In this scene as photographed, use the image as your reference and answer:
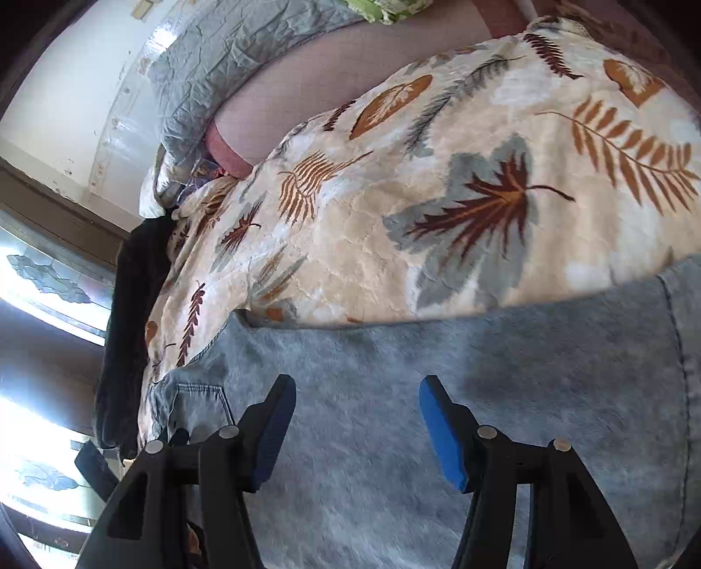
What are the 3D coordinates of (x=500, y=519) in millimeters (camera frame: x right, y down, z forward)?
(34, 49, 41)

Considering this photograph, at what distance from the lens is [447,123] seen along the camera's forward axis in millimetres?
219

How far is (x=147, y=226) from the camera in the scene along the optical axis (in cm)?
64.6

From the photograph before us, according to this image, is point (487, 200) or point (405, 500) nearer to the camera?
point (405, 500)

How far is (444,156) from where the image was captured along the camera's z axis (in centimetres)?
20.7

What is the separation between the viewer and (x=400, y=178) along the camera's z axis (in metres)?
0.224

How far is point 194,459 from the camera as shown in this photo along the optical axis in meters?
0.064

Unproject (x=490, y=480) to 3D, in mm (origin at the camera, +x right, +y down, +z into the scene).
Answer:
(36, 45, 54)

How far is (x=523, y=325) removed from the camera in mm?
122

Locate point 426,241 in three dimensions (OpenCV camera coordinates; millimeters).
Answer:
(53, -50, 192)

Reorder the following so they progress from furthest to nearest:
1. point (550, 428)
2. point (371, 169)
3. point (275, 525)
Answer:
point (371, 169) > point (275, 525) > point (550, 428)

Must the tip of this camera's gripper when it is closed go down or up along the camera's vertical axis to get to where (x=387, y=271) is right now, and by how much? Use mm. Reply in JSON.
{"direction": "up", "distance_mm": 65}

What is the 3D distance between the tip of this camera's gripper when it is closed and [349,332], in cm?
6.3

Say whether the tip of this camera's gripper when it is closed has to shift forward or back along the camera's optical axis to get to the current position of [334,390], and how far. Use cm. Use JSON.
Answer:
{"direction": "forward", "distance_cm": 5.7}

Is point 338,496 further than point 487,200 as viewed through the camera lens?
No

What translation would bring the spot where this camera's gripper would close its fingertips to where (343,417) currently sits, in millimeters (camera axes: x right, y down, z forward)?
(-9, 37, 43)

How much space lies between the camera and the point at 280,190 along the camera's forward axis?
0.375 metres

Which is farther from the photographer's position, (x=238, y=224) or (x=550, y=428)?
(x=238, y=224)

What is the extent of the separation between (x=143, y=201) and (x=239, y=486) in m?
0.978

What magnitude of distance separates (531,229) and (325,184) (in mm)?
201

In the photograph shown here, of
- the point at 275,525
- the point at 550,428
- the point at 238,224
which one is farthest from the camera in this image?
the point at 238,224

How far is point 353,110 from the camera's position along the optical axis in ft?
1.186

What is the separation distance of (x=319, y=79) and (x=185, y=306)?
518 mm

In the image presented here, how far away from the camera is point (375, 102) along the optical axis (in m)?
0.334

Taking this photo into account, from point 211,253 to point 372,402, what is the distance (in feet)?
1.463

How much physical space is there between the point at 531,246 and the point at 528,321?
5.4 cm

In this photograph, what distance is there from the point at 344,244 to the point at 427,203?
8.0 centimetres
